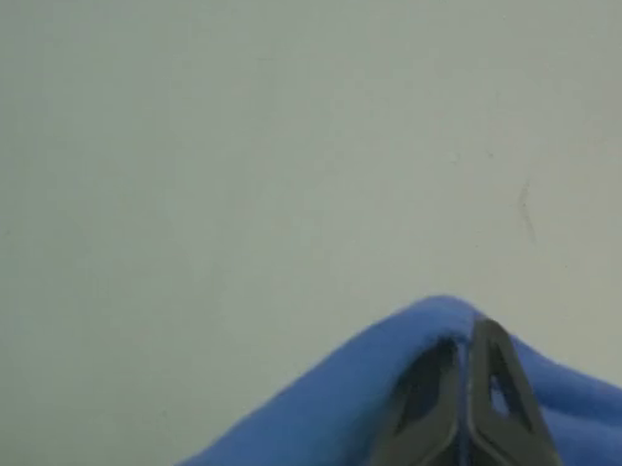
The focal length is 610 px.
Estimate depth: the pale wall near [315, 69]. In inches, please. Answer in a sentence. -> The camera is 11.0 inches from the pale wall near [315, 69].
Estimate depth: the surface at [3, 440]. In inches, please. Answer in a sentence. -> The camera is 16.9 inches from the surface at [3, 440].
Estimate depth: the surface at [149, 320]. In inches, please. Answer in a sentence. -> The camera is 14.2 inches from the surface at [149, 320].
Estimate depth: the surface at [161, 293]. In inches, please. Answer in a sentence. -> The camera is 13.8 inches from the surface at [161, 293].
Estimate depth: the surface at [508, 289]. In inches, please. Answer in a sentence. -> The camera is 11.5 inches from the surface at [508, 289].
Estimate depth: the surface at [464, 78]. In inches, please. Answer in a sentence. -> The camera is 10.3 inches from the surface at [464, 78].
Depth reading at the surface at [268, 56]? In inches, please. Tell me briefly. -> Estimated at 11.2 inches.
